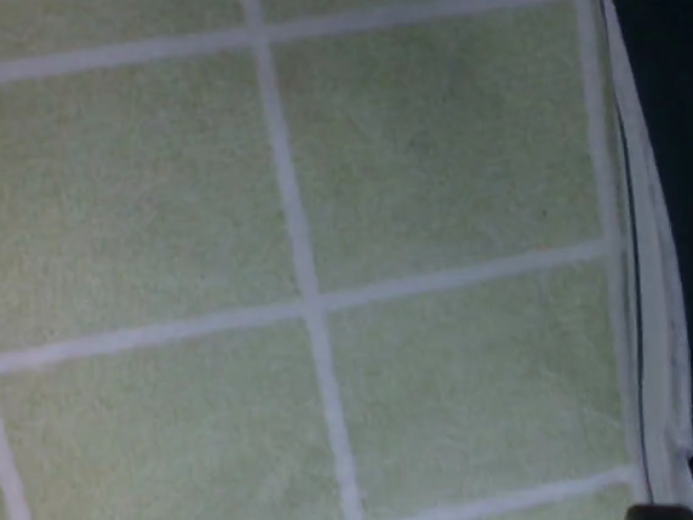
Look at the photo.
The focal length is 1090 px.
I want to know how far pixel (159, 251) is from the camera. Approximately 6.5 in.
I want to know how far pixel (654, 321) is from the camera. Approximately 6.6 in.
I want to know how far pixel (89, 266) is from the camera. Approximately 6.5 in.
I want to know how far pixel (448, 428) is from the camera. Approximately 6.9 in.
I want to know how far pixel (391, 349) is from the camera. Approximately 6.8 in.
